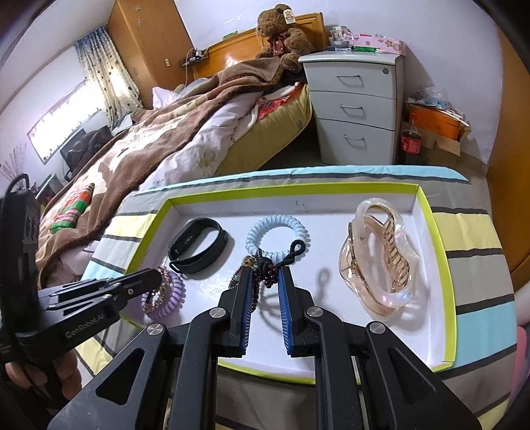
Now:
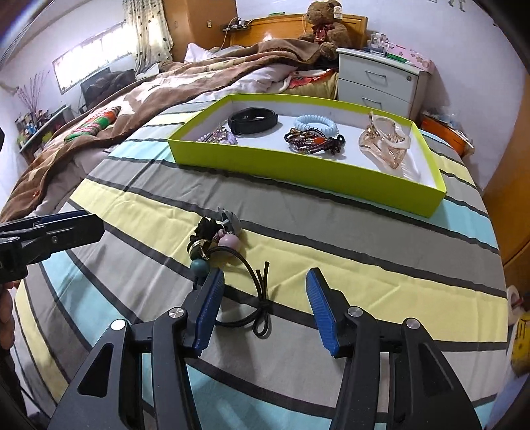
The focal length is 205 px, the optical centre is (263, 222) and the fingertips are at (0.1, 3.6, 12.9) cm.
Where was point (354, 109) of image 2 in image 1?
[328, 191]
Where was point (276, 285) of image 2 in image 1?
out of view
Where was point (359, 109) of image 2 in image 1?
[335, 187]
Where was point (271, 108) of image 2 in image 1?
[221, 216]
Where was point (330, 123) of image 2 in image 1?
[296, 226]
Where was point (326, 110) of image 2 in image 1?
[291, 200]
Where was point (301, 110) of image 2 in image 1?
[260, 205]
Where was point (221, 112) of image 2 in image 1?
[166, 225]
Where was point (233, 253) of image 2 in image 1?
out of view
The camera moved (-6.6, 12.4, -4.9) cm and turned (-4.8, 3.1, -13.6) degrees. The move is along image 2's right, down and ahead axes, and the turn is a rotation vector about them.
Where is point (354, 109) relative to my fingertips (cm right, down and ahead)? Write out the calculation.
In image 1: (328, 191)
Lens distortion: too large to triangulate
Depth: about 22.8 cm
Right of the camera: about 12.4 cm
Down from the camera: about -15.3 cm
From the fingertips = (right, down, depth) - fingertips = (12.4, -15.3, 22.8) - (0.1, 3.6, 12.9) = (12.3, -18.9, 9.9) cm
Is that point where the fingertips would close? no
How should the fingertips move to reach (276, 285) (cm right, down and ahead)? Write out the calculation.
In image 1: out of view, so can't triangulate
Depth: about 12.5 cm
Right of the camera: about 0.8 cm
Down from the camera: about 4.0 cm
From the fingertips = (right, down, depth) - fingertips = (0.8, 4.0, 12.5) - (0.1, 3.6, 12.9) = (0.7, 0.4, -0.4) cm
Is that point where the fingertips would close? yes
